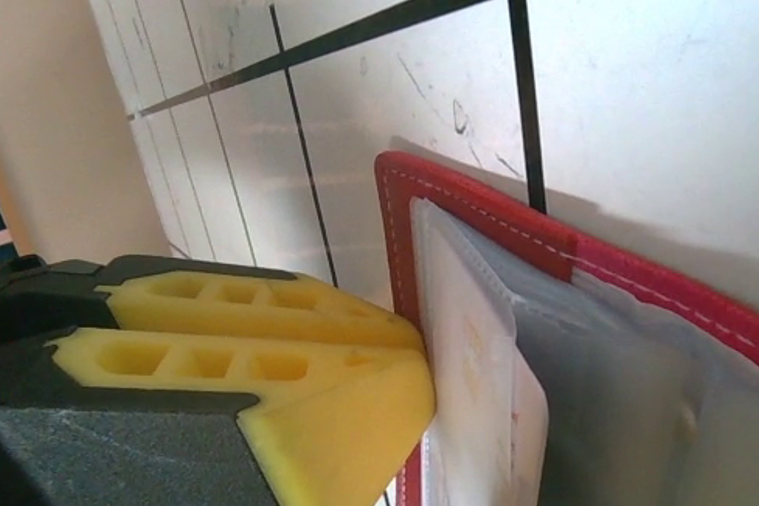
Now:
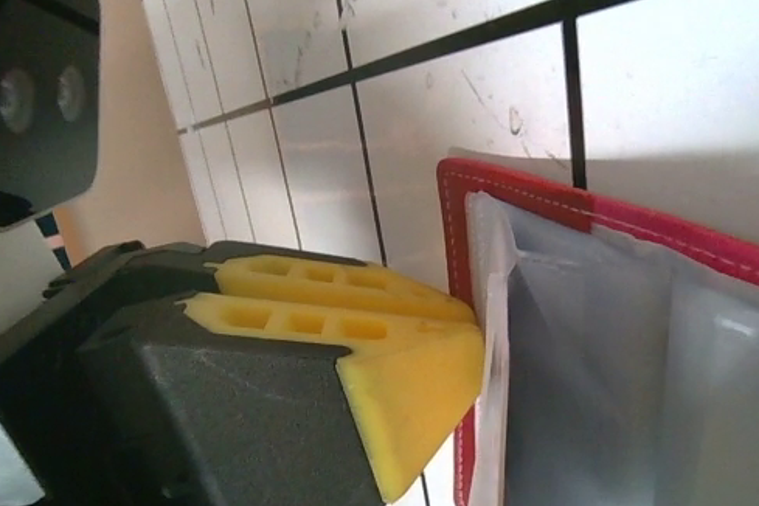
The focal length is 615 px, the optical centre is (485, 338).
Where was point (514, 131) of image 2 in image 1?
[459, 129]
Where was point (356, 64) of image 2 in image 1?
[287, 46]
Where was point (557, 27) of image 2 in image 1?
[502, 1]
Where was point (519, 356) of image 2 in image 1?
hidden
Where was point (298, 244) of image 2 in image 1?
[249, 243]
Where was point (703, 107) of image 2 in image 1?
[689, 107]
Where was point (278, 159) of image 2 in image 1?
[221, 151]
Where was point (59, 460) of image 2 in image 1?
out of view
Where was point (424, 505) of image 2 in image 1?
out of view
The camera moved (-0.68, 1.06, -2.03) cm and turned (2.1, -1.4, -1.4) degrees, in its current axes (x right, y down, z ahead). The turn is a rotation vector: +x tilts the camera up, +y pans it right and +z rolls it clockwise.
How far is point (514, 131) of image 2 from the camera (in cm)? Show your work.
Same point in image 1: (459, 129)
Lens distortion: small
Corrected for the turn = (459, 129) rotated by (-2.1, 1.4, 1.4) degrees = (479, 154)
Disparity in x = 479 - 514 = -35 px
Pixels from centre = 479 - 485 = -6 px
Depth = (focal length * move right - pixels from centre * move ahead) / disparity = (615 * (-0.68) - (-6) * (-2.03)) / (-35) = (-418.2 - 12.18) / (-35) = -430.38 / (-35) = 12.3 cm
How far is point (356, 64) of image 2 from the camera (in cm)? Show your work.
Same point in image 1: (287, 46)
Lens distortion: small
Corrected for the turn = (287, 46) rotated by (-2.1, 1.4, 1.4) degrees = (313, 71)
Disparity in x = 313 - 356 = -43 px
Pixels from centre = 313 - 485 = -172 px
Depth = (focal length * move right - pixels from centre * move ahead) / disparity = (615 * (-0.68) - (-172) * (-2.03)) / (-43) = (-418.2 - 349.16) / (-43) = -767.36 / (-43) = 17.8 cm
